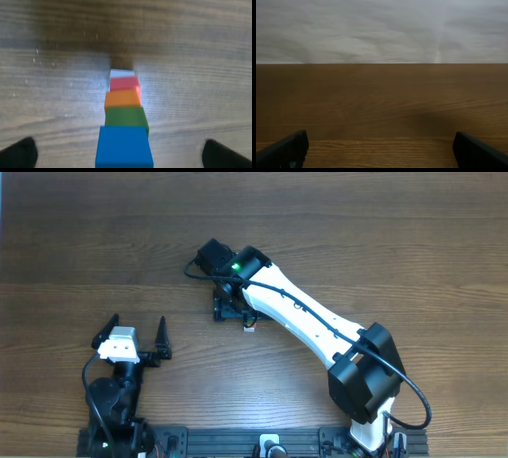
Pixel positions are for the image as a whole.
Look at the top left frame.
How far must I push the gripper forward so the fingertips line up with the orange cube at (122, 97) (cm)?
Approx. 4 cm.

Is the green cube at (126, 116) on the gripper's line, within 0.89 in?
yes

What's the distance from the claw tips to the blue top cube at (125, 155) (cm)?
I'd put it at 2 cm.

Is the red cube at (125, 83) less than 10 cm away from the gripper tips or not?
yes

